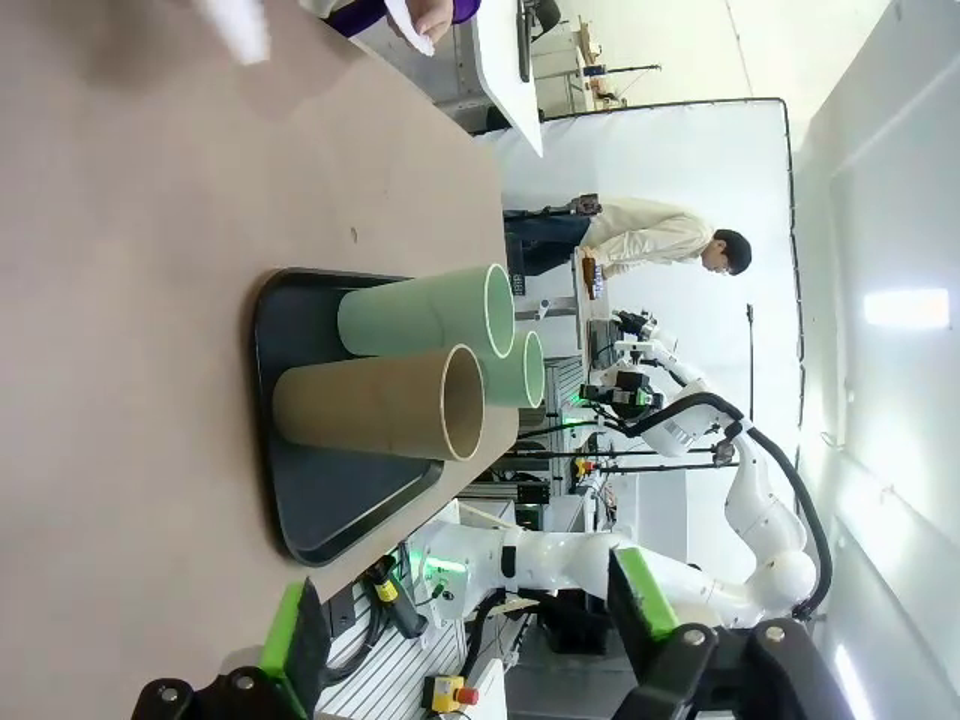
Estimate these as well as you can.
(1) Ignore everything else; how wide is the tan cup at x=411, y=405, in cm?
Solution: 7.0 cm.
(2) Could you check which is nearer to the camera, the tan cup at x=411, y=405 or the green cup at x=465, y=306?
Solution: The tan cup.
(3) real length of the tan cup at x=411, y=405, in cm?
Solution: 17.1 cm.
